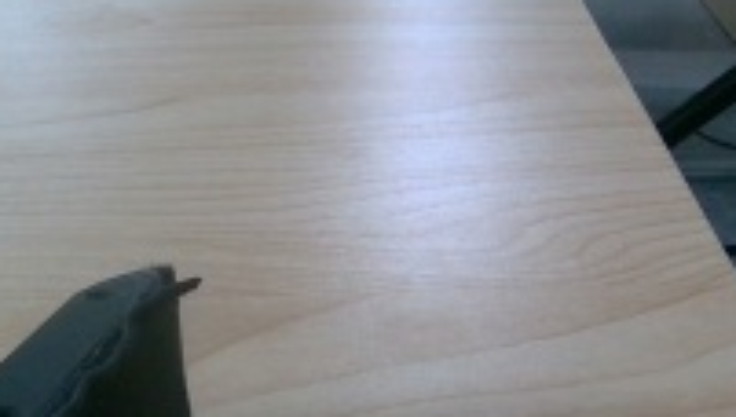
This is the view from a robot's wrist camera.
**Question:** Report the depth value at the surface at (56, 82). In inches, please. No need to be exact.
**Answer:** 11 in.

**Question:** Does the surface at (236, 155) sit beyond the 5 in mark from the camera? Answer yes or no.
**Answer:** Yes.

**Question:** Which is closer to where the photo was taken from, the surface at (122, 129) or the surface at (397, 42)?
**Answer:** The surface at (122, 129).

